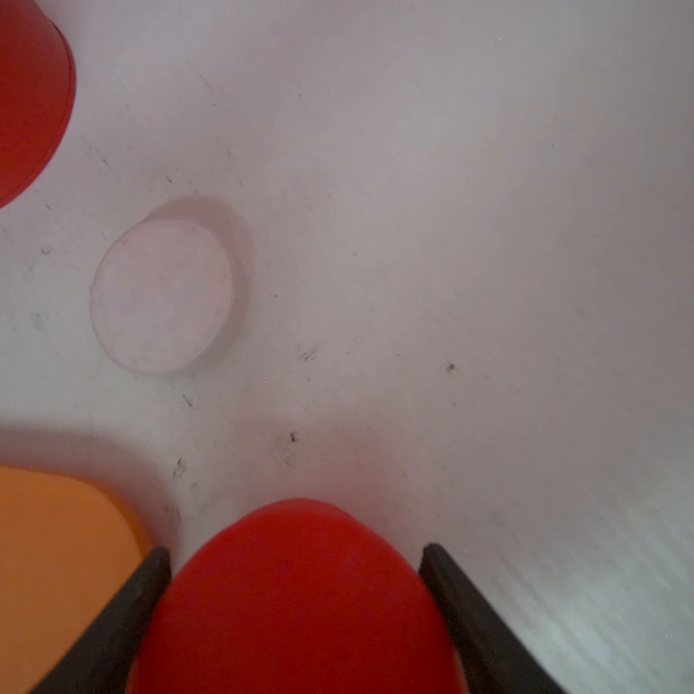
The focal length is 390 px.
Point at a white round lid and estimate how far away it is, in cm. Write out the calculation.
Location: (164, 294)
Endpoints: (115, 361), (217, 232)
Apparent size = sqrt((217 - 115)^2 + (361 - 232)^2) = 164 px
True size: about 5.5 cm
Depth = focal length * true size / apparent size = 390 * 5.5 / 164 = 13.1 cm
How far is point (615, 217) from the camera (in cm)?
12.4
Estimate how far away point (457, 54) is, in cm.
14.6
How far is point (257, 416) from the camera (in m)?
0.135
